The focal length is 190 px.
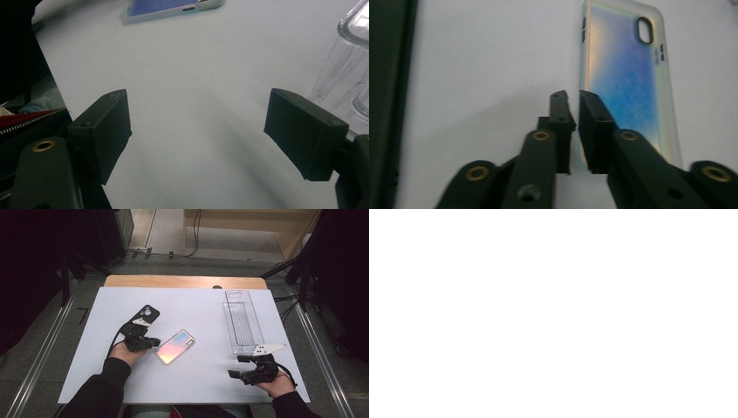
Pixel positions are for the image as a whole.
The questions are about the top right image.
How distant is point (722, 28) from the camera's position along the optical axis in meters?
0.211

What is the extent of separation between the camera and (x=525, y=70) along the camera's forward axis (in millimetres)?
127

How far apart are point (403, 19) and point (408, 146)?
71mm

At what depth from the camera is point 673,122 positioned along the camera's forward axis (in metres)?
0.149

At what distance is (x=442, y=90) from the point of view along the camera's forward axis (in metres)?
0.109

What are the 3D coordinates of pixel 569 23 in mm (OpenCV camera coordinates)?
(13, -66, 152)

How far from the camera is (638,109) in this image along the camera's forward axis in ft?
0.470

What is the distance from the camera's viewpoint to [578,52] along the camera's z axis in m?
0.145

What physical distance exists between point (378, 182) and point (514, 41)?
0.343 ft

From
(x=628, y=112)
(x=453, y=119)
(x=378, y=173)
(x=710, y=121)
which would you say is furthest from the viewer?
(x=710, y=121)

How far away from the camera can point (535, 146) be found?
65mm

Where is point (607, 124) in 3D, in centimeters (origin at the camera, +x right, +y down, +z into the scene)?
(2.2, 0.8, 7.6)

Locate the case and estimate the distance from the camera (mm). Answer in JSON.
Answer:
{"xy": [625, 74], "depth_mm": 151}

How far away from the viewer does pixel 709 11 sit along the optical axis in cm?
21.5

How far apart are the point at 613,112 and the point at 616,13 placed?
3.75 inches

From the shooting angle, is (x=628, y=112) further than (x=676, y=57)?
No

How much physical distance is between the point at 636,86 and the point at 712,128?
0.077 m

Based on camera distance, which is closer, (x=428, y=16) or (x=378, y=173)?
(x=378, y=173)
